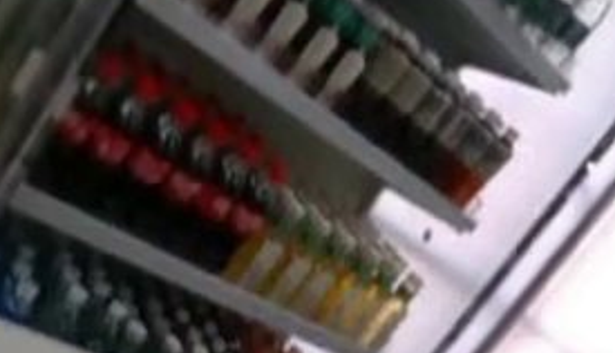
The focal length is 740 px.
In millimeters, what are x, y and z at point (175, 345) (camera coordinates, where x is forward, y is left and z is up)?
(1334, 246, -313)

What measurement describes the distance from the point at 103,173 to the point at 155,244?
16.0 cm

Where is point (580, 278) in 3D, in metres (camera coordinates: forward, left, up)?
(2.741, -0.990, -0.376)

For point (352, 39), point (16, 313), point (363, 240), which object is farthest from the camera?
point (363, 240)

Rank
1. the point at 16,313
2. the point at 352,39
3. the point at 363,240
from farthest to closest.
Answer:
1. the point at 363,240
2. the point at 352,39
3. the point at 16,313

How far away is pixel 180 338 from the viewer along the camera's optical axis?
1.39 metres

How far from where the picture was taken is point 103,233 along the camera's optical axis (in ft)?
3.84

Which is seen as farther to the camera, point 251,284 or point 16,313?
point 251,284

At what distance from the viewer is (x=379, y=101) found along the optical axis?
1.39 meters

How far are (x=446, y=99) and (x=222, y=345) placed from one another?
0.64 meters

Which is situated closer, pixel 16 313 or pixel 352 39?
pixel 16 313

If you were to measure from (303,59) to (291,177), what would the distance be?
42.2cm

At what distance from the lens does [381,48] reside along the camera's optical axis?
134.2cm

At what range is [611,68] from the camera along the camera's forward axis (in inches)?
91.55

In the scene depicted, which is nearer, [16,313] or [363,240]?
[16,313]

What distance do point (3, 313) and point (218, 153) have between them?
43.7 centimetres

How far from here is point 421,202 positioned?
59.02 inches

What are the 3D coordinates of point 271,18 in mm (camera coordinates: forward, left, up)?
(1231, 62, 253)

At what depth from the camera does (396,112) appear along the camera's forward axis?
55.32 inches

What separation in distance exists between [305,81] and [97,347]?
0.58 m

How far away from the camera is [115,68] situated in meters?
1.10

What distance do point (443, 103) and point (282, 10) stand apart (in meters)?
0.39

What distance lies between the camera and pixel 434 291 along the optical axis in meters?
2.38
